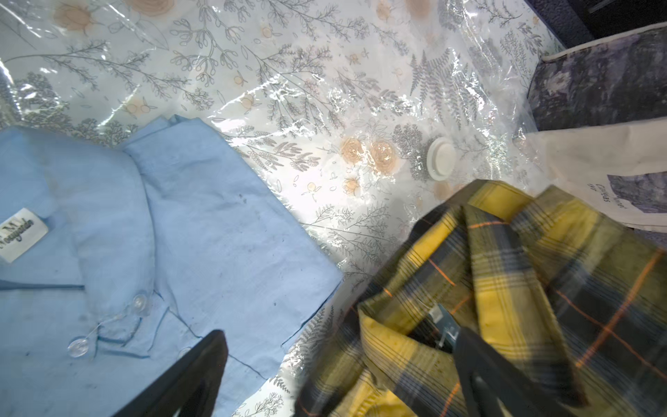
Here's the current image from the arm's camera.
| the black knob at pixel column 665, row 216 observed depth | black knob not visible |
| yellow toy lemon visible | no |
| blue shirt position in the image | column 180, row 234 |
